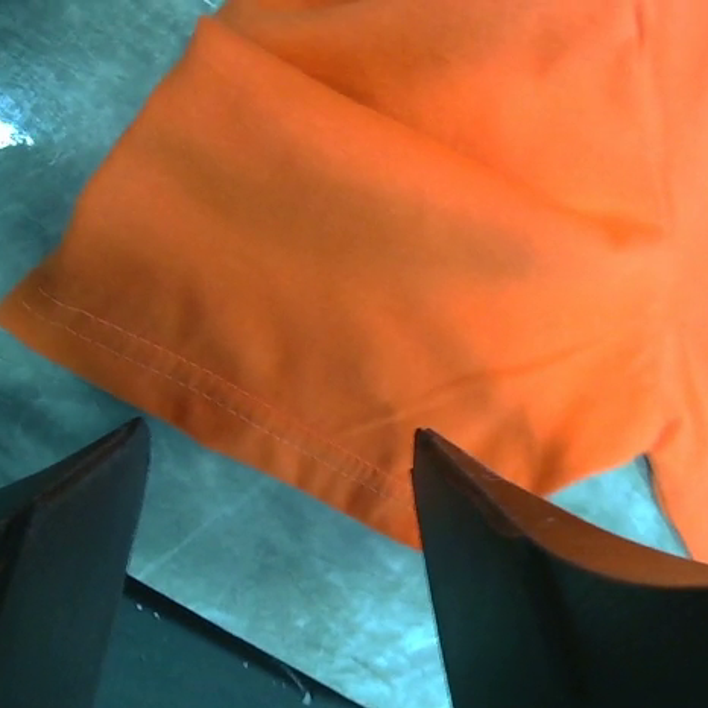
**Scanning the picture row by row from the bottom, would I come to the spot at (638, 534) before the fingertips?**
Yes.

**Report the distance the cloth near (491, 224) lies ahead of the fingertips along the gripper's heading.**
0.043m.

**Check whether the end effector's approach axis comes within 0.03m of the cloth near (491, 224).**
No.

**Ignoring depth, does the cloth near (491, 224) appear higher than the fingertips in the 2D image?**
Yes.

